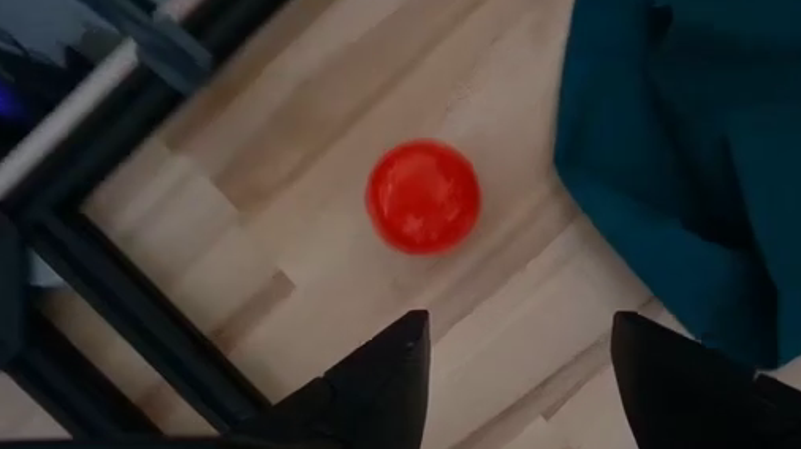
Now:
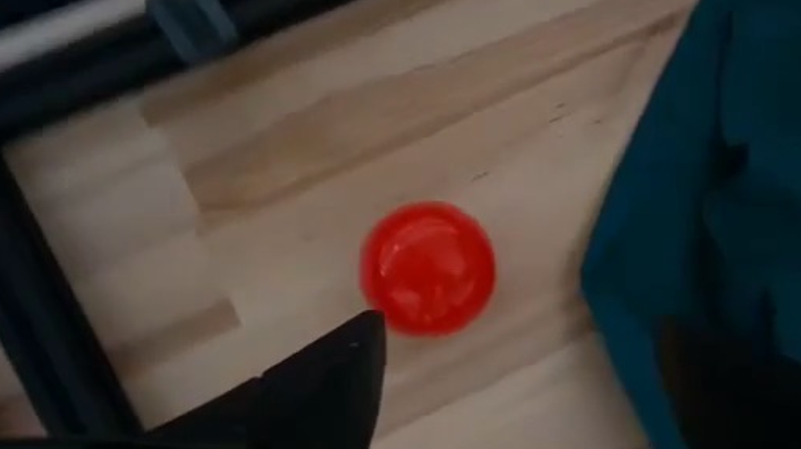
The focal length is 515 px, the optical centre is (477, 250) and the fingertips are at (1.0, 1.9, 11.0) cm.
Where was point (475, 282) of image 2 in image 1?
[462, 197]
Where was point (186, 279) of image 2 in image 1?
[244, 263]
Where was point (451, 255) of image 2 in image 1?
[436, 179]
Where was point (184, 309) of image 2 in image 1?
[251, 287]
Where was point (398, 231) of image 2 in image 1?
[387, 173]
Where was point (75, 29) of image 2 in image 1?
[94, 96]
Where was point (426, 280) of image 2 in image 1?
[422, 206]
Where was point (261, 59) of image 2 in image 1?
[239, 71]
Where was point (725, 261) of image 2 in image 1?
[679, 115]
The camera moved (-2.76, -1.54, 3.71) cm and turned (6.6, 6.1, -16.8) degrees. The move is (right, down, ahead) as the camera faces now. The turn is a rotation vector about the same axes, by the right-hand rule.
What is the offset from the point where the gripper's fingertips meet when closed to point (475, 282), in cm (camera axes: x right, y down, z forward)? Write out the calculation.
In image 1: (462, 197)
Lens distortion: small
Without the rotation = (462, 197) rotated by (-6.6, -6.1, 16.8) degrees = (415, 245)
Parallax in x = 415 - 475 = -60 px
Pixels from centre = 415 - 477 = -62 px
Depth = (focal length * move right - pixels from centre * move ahead) / parallax = (515 * (-2.76) - (-62) * 3.71) / (-60) = (-1421.4 - (-230.02)) / (-60) = -1191.38 / (-60) = 19.9 cm
Right of the camera = (x - centre x) * depth / focal length = (475 - 477) * 19.9 / 515 = -0.1 cm
Down from the camera = (y - centre y) * depth / focal length = (282 - 250) * 19.9 / 515 = 1.2 cm
Offset = (right, down, depth) - fingertips = (-0.1, 1.2, 19.9) - (1.0, 1.9, 11.0) = (-1.1, -0.7, 8.9) cm
Between the fingers? no
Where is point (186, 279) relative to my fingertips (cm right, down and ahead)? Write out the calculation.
In image 1: (244, 263)
Lens distortion: small
Without the rotation = (244, 263) rotated by (-6.6, -6.1, 16.8) degrees = (172, 244)
Parallax in y = 244 - 279 = -35 px
Pixels from centre = 244 - 250 = -6 px
Depth = (focal length * move down - pixels from centre * move ahead) / parallax = (515 * (-1.54) - (-6) * 3.71) / (-35) = (-793.1 - (-22.26)) / (-35) = -770.84 / (-35) = 22.0 cm
Right of the camera: about -12.6 cm
Down from the camera: about 1.2 cm
Offset = (right, down, depth) - fingertips = (-12.6, 1.2, 22.0) - (1.0, 1.9, 11.0) = (-13.6, -0.7, 11.0) cm
Between the fingers? no
